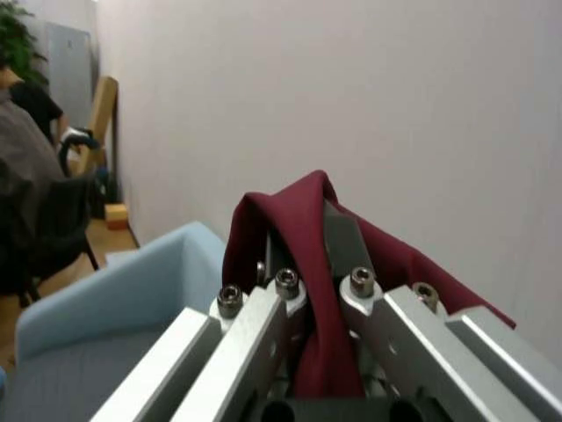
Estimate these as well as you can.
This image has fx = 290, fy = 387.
Which is further off, point column 537, row 98 or point column 85, row 295?
(a) point column 85, row 295
(b) point column 537, row 98
Answer: a
Tell me by how much point column 51, row 221 is farther from the camera than point column 91, row 349.
(a) 40.6 centimetres
(b) 63.0 centimetres
(c) 97.8 centimetres
Answer: a
Please tell me the depth of point column 70, row 403 as seen from the camera.
(a) 49.7 centimetres
(b) 91.7 centimetres
(c) 27.0 centimetres
Answer: b
